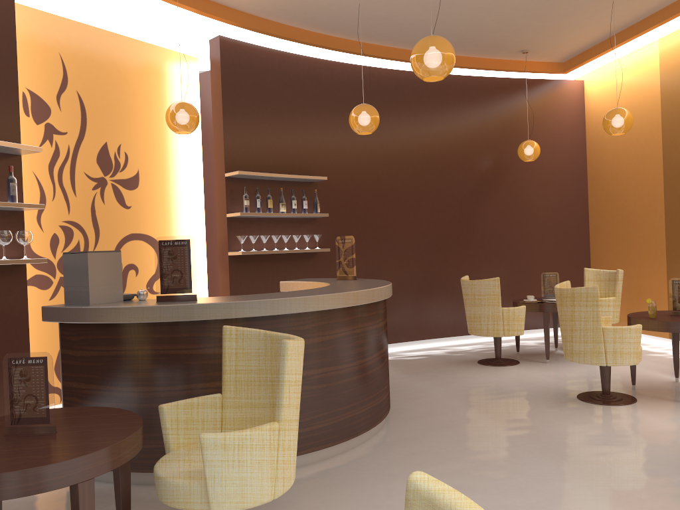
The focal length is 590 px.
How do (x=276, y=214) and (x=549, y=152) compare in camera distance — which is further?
(x=549, y=152)

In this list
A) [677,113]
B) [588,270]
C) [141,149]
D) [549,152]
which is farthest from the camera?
[549,152]

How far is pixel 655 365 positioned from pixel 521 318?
148cm

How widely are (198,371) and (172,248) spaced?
0.80 meters

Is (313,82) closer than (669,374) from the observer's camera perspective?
No

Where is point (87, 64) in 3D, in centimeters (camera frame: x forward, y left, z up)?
(603, 258, 196)

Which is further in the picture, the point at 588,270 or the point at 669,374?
the point at 588,270

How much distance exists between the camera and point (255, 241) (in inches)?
266

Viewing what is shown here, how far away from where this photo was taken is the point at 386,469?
3691mm

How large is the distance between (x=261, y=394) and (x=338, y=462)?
1176 mm

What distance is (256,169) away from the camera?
267 inches

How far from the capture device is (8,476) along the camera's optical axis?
199 centimetres

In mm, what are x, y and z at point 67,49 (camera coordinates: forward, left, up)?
(5860, 2712, 2045)

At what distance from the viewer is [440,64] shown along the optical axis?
3.81 m

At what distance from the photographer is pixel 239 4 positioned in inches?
243

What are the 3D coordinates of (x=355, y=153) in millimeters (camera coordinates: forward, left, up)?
(7668, -203, 1327)

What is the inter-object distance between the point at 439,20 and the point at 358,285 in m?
3.87

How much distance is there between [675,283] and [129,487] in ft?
15.8

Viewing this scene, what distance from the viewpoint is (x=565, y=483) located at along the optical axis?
3369mm

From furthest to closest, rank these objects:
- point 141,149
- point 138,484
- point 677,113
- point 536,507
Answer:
point 677,113 > point 141,149 > point 138,484 > point 536,507

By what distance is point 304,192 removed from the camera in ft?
23.2

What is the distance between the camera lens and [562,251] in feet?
28.9

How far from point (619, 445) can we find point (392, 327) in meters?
4.14
